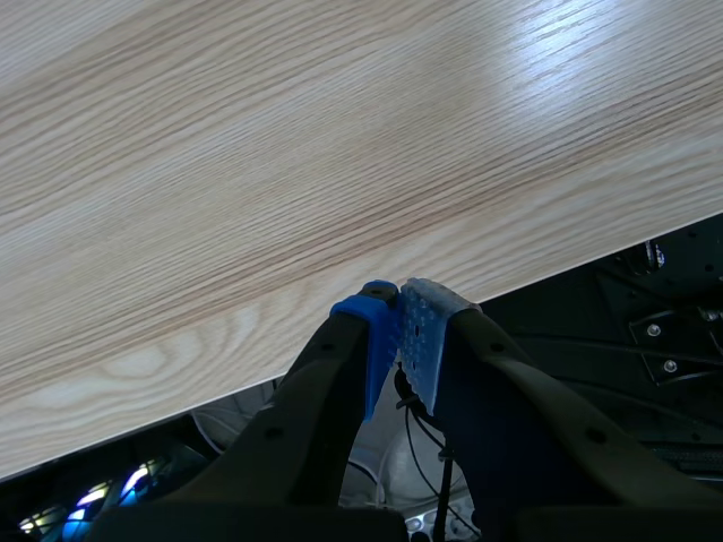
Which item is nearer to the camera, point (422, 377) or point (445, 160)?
point (422, 377)

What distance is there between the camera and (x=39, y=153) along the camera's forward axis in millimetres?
238

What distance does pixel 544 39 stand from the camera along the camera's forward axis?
181mm

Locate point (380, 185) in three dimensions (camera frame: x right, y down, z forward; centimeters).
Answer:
(0.8, -3.7, 19.2)

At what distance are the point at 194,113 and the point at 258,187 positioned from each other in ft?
0.172

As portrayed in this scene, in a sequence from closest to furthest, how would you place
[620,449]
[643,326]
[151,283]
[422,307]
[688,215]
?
[620,449]
[422,307]
[688,215]
[151,283]
[643,326]

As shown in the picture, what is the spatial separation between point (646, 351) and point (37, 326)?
1.353 ft

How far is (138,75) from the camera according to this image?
0.744 ft

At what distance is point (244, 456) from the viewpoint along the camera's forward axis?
0.203 ft

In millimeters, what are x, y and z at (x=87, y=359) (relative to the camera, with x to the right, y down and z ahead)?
(-137, 44, 220)

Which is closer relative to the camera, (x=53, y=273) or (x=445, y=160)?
(x=445, y=160)

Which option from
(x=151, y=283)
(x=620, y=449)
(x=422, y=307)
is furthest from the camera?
(x=151, y=283)

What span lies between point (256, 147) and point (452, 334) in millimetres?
146

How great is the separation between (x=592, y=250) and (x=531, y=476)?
12.4 centimetres

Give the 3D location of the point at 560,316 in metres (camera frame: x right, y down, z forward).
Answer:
(0.168, 0.038, 0.373)

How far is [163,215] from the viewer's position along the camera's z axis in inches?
8.51

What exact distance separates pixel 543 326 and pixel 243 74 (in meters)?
0.302

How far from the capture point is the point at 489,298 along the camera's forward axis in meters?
0.179

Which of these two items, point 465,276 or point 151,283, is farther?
point 151,283

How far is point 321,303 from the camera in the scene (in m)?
0.194

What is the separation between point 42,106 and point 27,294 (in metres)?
0.101

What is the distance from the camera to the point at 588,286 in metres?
0.367

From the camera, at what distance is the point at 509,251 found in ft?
0.584
